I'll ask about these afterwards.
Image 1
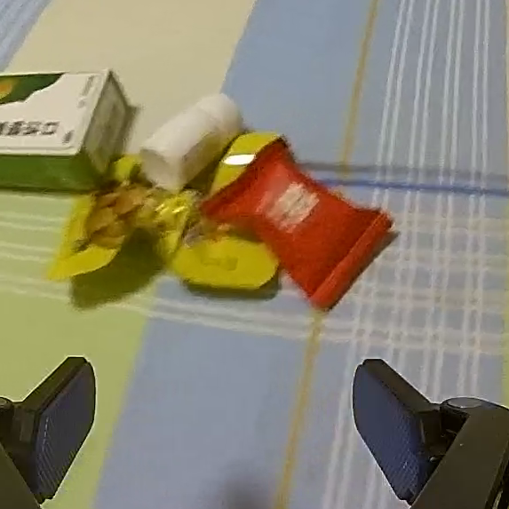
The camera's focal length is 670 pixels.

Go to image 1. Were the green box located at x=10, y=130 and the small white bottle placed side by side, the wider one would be the green box.
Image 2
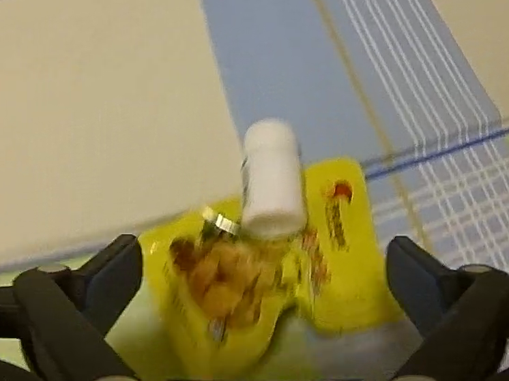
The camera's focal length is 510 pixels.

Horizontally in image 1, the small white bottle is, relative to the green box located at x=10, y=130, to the right.
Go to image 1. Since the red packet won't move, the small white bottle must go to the right in the image to meet it.
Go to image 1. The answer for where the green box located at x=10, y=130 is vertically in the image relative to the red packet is up.
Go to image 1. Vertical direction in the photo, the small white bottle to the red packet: down.
